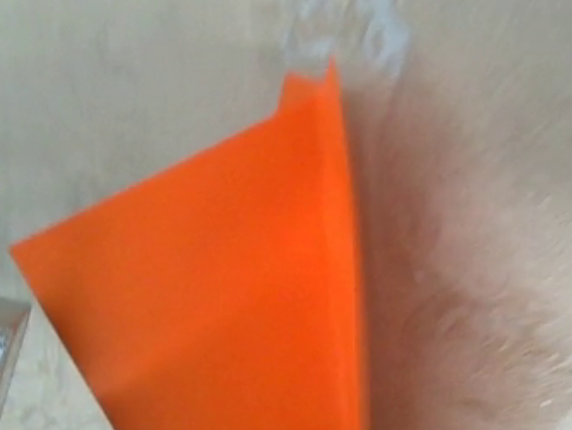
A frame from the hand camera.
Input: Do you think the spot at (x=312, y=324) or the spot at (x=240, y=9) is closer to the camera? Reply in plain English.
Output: Of the spot at (x=312, y=324) and the spot at (x=240, y=9), the camera is closer to the spot at (x=312, y=324).
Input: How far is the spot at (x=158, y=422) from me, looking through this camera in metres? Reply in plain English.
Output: The range from the camera to the spot at (x=158, y=422) is 0.154 meters.
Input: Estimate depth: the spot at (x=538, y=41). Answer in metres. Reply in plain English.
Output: Measured from the camera, the spot at (x=538, y=41) is 0.134 meters away.
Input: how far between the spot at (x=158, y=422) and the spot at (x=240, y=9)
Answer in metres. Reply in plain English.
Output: From the spot at (x=158, y=422) to the spot at (x=240, y=9) it is 0.114 meters.
